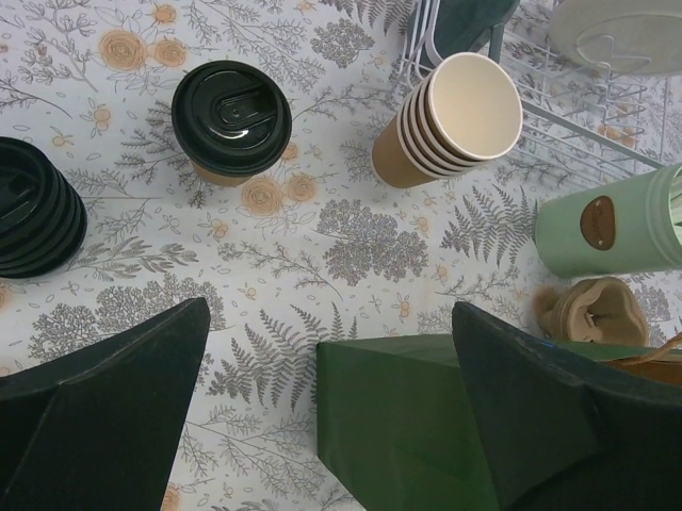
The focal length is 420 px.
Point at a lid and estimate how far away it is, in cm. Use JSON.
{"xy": [230, 111], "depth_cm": 30.4}
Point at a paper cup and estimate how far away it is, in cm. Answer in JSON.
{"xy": [474, 112], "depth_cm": 32.8}
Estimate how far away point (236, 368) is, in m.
0.385
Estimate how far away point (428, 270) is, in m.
0.463
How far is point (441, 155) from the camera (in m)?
0.334
